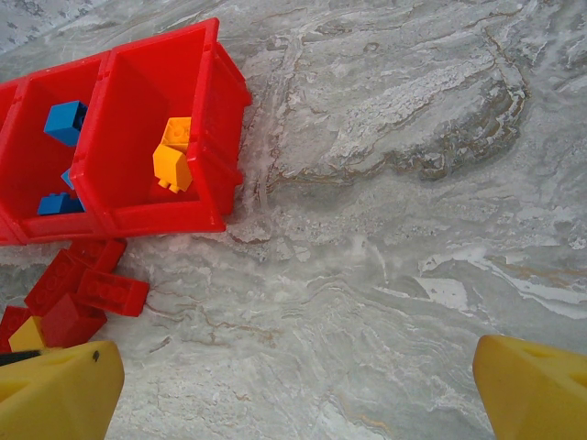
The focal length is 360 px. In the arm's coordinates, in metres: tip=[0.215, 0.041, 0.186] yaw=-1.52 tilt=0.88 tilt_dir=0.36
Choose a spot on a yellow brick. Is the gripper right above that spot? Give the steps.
Yellow brick: at (27, 338)
Where the gripper would land: (386, 361)
Offset right in the picture ≈ -0.314 m
Offset up in the picture ≈ 0.024 m
Picture right, in the arm's axes = (cos(yaw), sin(yaw)) = (cos(-1.52), sin(-1.52)) = (0.051, -0.999)
Picture up, in the arm's axes = (-sin(yaw), cos(yaw)) = (0.999, 0.051)
Move = offset right * picture right + offset up * picture up = -0.314 * (0.051, -0.999) + 0.024 * (0.999, 0.051) = (0.008, 0.315) m
Target = tip + move = (0.215, 0.041) + (0.008, 0.315) = (0.223, 0.356) m
Distance to move = sqrt(0.008^2 + 0.315^2) = 0.315 m
Lined up (within 0.02 m)? 0.315 >= 0.02, so no
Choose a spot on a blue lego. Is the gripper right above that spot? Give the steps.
Blue lego: at (66, 116)
Where the gripper would land: (386, 361)
Offset right in the picture ≈ -0.281 m
Offset up in the picture ≈ 0.235 m
Picture right, in the arm's axes = (cos(yaw), sin(yaw)) = (cos(-1.52), sin(-1.52)) = (0.051, -0.999)
Picture up, in the arm's axes = (-sin(yaw), cos(yaw)) = (0.999, 0.051)
Move = offset right * picture right + offset up * picture up = -0.281 * (0.051, -0.999) + 0.235 * (0.999, 0.051) = (0.220, 0.293) m
Target = tip + move = (0.215, 0.041) + (0.220, 0.293) = (0.435, 0.334) m
Distance to move = sqrt(0.220^2 + 0.293^2) = 0.366 m
Lined up (within 0.02 m)? 0.366 >= 0.02, so no
